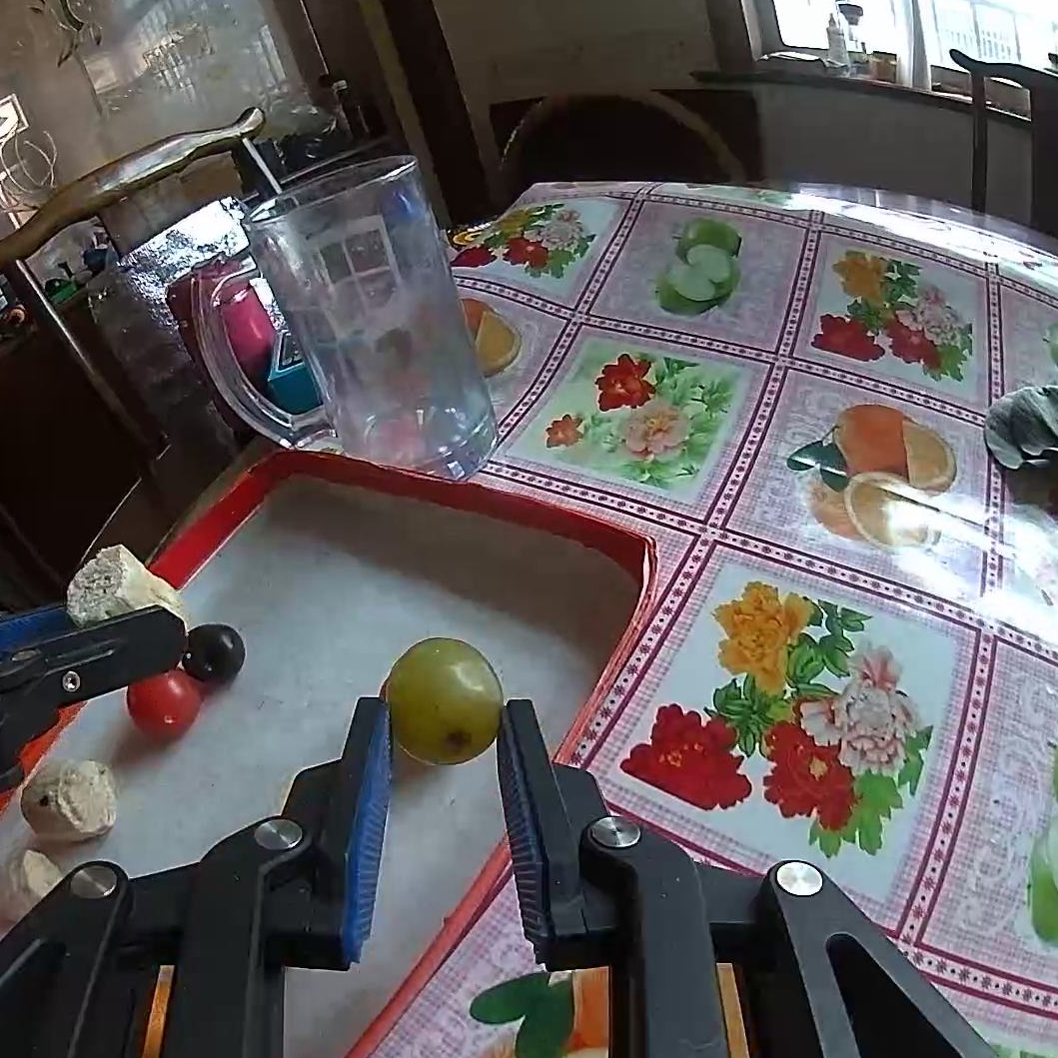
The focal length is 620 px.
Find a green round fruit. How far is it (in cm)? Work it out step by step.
Position in the image: (443, 688)
Opposite edges: (427, 638), (460, 762)
Size in pixels = √((460 - 427)² + (762 - 638)²) = 128 px
True size ≈ 2.7 cm
Distance = focal length · true size / size in pixels = 620 · 2.7 / 128 = 13.1 cm
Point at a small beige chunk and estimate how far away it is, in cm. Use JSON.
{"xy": [71, 801], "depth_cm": 19.0}
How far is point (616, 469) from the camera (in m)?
0.274
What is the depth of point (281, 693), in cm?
23.5
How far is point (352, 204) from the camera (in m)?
0.205
